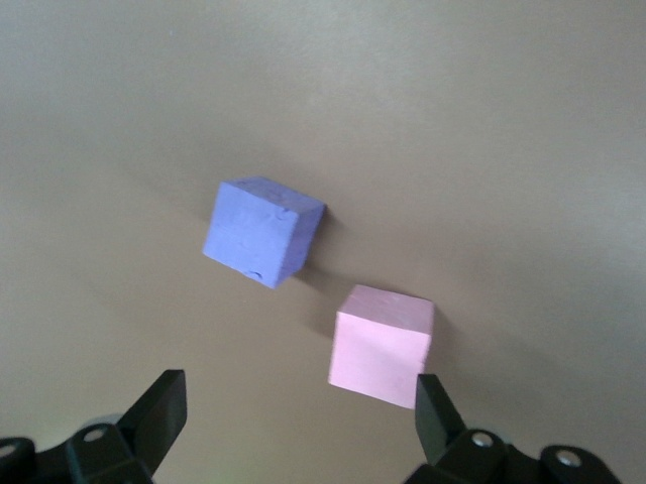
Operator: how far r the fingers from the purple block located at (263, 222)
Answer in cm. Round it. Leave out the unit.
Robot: 14
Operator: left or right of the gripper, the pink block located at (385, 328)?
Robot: right
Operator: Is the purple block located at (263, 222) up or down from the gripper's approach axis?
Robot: up
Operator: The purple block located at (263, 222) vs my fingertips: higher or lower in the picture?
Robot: higher
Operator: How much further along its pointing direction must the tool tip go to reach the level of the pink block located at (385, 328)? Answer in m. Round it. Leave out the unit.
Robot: 0.10
